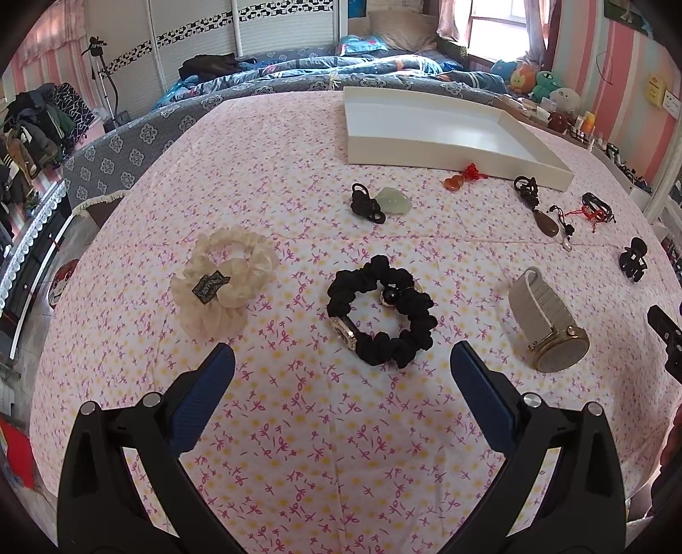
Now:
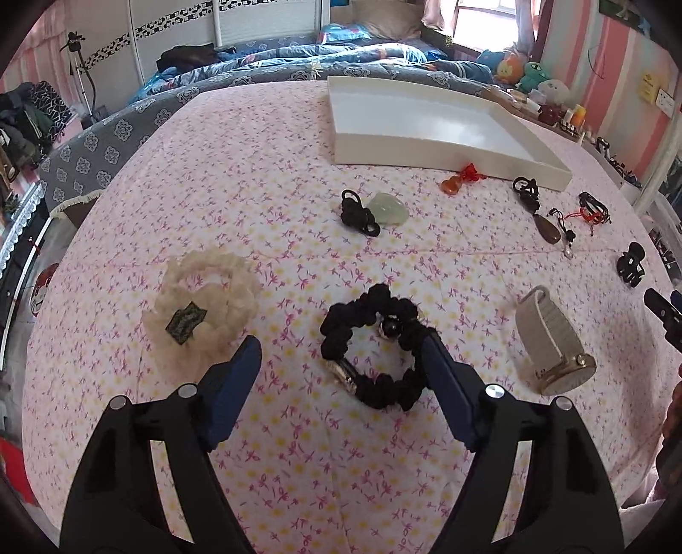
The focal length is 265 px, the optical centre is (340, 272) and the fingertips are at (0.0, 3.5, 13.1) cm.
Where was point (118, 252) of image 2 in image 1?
[149, 234]
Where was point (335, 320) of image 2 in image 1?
[340, 285]
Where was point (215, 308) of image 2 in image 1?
[237, 276]
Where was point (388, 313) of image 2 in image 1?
[388, 282]
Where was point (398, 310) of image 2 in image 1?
[397, 279]
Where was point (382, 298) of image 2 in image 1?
[382, 267]
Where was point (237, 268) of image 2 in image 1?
[258, 244]
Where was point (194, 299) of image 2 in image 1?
[219, 269]
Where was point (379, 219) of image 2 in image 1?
[384, 209]
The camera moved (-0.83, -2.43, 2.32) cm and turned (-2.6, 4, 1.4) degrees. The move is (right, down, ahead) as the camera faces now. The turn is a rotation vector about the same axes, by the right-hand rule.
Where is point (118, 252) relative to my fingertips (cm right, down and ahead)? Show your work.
Same point in image 1: (149, 234)
Lens distortion: too large to triangulate
Depth ≈ 17.4 cm
Right of the camera ≈ -20.0 cm
Down from the camera ≈ -1.8 cm
Offset = (right, down, depth) − fingertips = (-20.0, -1.8, 17.4) − (0.0, 3.5, 13.1) = (-20.0, -5.3, 4.3) cm
Between the fingers? no
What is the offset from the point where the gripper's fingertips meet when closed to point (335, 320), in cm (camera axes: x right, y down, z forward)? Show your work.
Same point in image 1: (340, 285)
Lens distortion: small
With the camera's turn undone = (340, 285) rotated by (2.6, -4, -1.4) degrees = (322, 273)
Disparity in y = 273 − 320 = -47 px
Pixels from centre = 273 − 272 = 1 px
Depth = (focal length × move down − pixels from centre × move ahead) / disparity = (265 × (-2.43) − 1 × 2.32) / (-47) = (-643.95 − 2.32) / (-47) = -646.27 / (-47) = 13.8 cm
Right of the camera = (x − centre x) × depth / focal length = (335 − 340) × 13.8 / 265 = -0.3 cm
Down from the camera = (y − centre y) × depth / focal length = (320 − 272) × 13.8 / 265 = 2.5 cm
Offset = (right, down, depth) − fingertips = (-0.3, 2.5, 13.8) − (0.0, 3.5, 13.1) = (-0.3, -1.0, 0.7) cm
Between the fingers? maybe
